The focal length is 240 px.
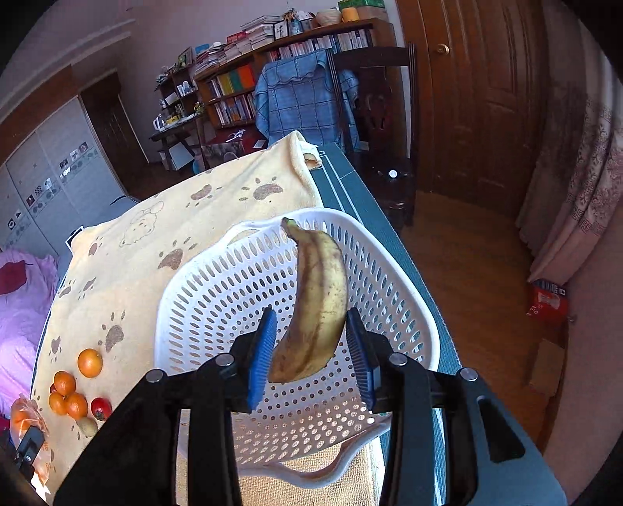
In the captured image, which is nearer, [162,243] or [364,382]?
[364,382]

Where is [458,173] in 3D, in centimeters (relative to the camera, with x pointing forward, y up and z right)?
(117.8, 49.2, 90.4)

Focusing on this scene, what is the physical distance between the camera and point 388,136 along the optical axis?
1.00 meters

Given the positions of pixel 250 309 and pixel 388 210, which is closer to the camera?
pixel 250 309

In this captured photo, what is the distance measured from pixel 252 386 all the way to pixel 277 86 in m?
1.39

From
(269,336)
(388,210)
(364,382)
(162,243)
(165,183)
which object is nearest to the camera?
(364,382)

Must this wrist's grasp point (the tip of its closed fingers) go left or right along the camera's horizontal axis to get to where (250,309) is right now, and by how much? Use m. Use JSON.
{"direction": "left", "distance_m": 0.051}

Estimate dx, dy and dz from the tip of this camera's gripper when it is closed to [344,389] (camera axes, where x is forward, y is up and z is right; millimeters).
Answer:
(27, -62, 25)

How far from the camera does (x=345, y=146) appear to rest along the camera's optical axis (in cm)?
110.8

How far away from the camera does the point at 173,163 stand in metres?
2.67

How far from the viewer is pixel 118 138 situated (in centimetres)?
350.4

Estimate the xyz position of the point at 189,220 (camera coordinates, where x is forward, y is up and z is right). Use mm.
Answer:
(348, 55, -191)

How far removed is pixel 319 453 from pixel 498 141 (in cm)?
147.4

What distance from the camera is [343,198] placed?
1.052ft

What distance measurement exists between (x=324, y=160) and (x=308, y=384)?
1.186 ft

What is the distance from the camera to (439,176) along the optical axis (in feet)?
4.20

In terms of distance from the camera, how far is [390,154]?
1018mm

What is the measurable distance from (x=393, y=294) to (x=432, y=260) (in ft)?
3.48

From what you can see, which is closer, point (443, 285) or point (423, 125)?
point (443, 285)

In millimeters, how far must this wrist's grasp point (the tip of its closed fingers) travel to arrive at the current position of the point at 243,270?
89

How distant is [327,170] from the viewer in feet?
1.24

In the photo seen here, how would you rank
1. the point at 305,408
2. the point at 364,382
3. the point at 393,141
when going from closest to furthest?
1. the point at 364,382
2. the point at 305,408
3. the point at 393,141

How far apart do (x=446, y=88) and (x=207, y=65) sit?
1.69m

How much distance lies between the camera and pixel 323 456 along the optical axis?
0.12 meters

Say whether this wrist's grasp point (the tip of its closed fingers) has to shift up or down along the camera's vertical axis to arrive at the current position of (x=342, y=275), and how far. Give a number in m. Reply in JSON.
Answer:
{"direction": "up", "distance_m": 0.026}

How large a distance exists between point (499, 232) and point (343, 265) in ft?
4.60

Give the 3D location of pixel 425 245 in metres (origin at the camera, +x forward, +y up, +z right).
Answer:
(1.119, 0.051, 0.593)
